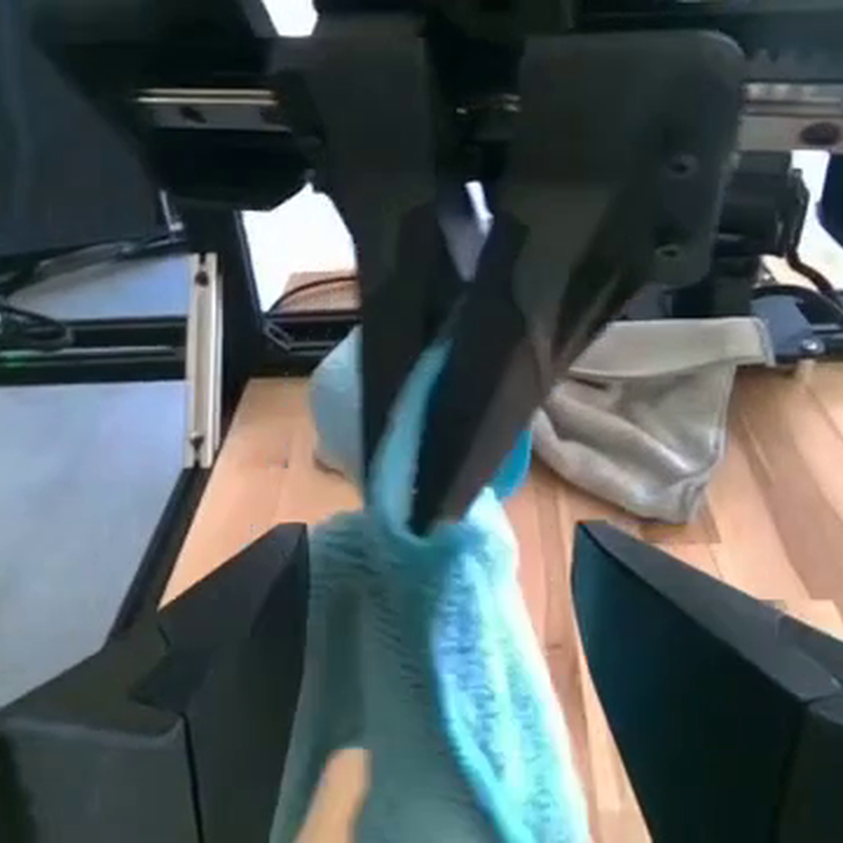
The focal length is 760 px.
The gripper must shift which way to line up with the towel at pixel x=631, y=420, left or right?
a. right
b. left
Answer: a.
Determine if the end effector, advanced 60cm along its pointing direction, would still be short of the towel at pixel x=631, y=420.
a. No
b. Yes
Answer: a.
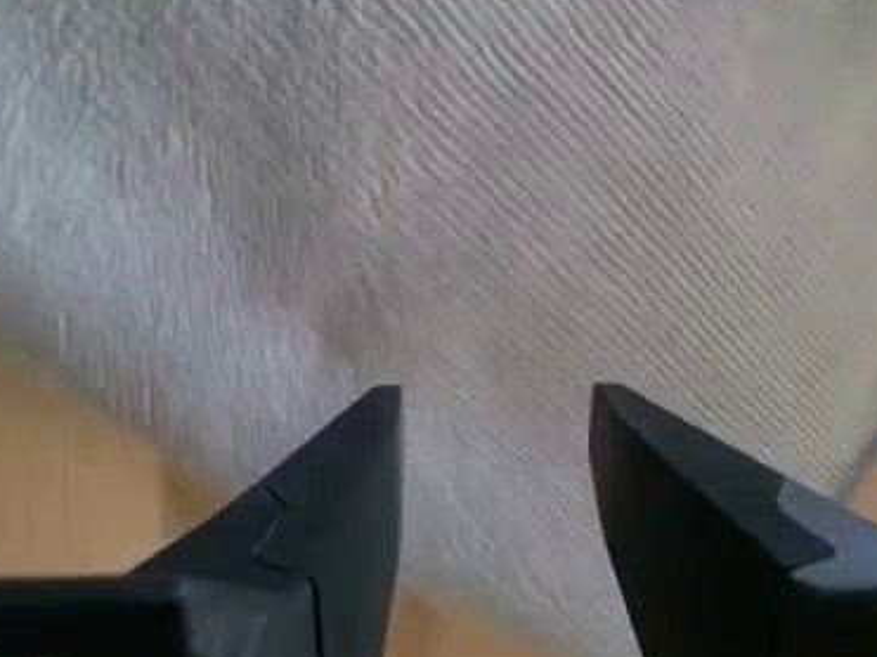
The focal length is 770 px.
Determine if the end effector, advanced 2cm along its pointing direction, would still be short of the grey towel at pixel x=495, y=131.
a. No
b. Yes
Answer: b.
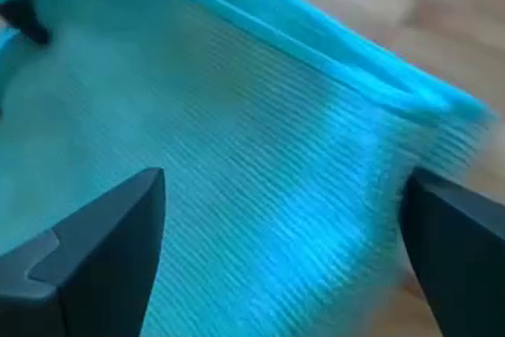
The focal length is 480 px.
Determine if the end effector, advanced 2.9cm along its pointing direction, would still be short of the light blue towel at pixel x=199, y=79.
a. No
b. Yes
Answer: b.
